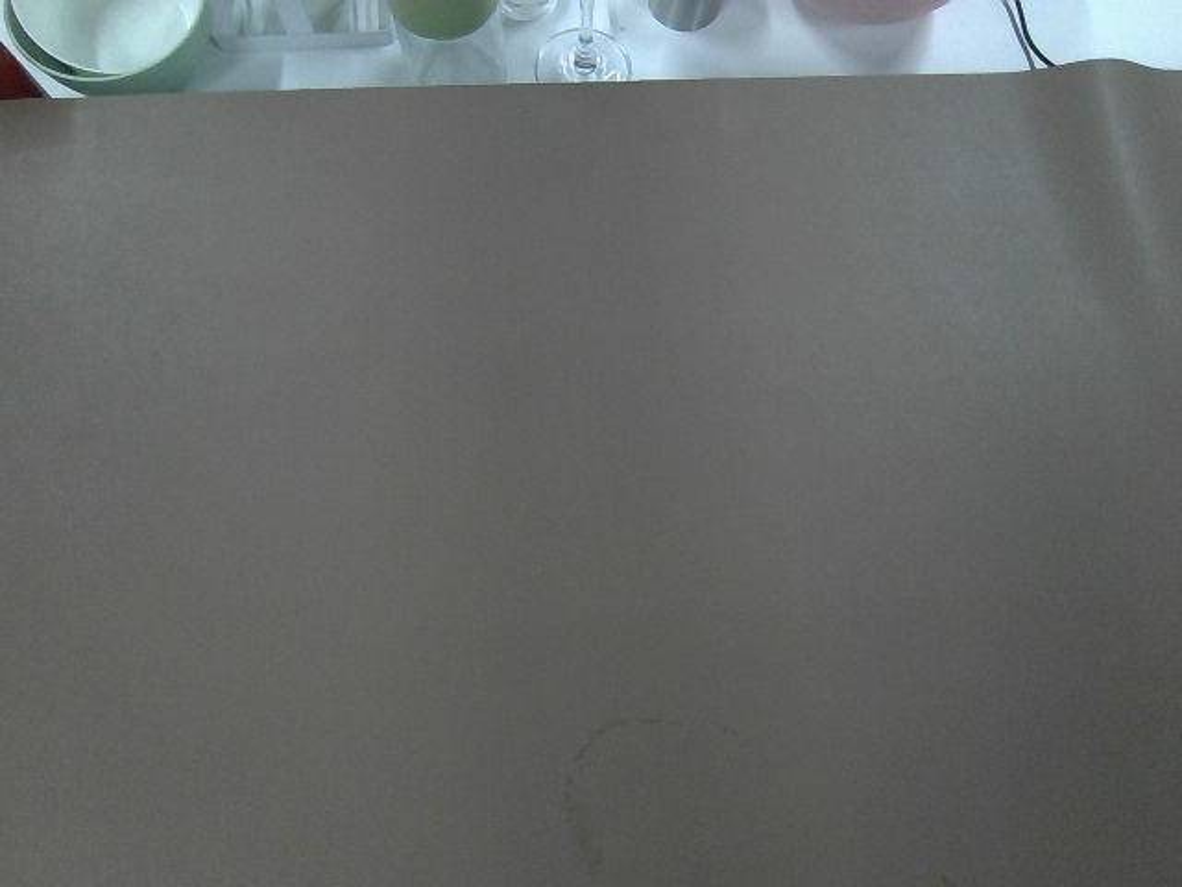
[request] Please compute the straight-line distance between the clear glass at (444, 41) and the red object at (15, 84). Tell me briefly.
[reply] About 27.2 centimetres.
